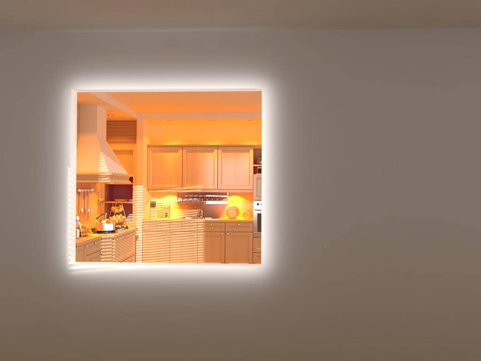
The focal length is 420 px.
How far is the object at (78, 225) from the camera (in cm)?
494.0
